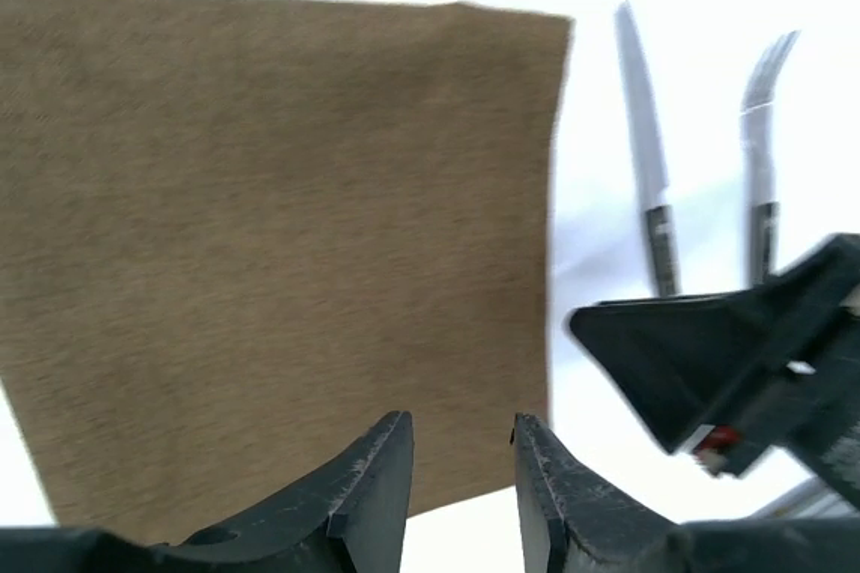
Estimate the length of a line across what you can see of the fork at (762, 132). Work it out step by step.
Actual size ≈ 14.3 cm
Endpoints: (747, 278), (772, 42)
Size in pixels = √((772 − 747)² + (278 − 42)²) = 237 px
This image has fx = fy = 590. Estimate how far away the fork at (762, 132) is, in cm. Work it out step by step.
Distance from the camera = focal length × actual size ÷ size in pixels = 590 × 14.3 ÷ 237 = 35.6 cm
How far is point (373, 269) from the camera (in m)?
0.269
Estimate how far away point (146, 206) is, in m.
0.217
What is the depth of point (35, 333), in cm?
21.2
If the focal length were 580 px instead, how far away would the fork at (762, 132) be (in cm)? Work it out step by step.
Distance from the camera = focal length × actual size ÷ size in pixels = 580 × 14.3 ÷ 237 = 35.0 cm
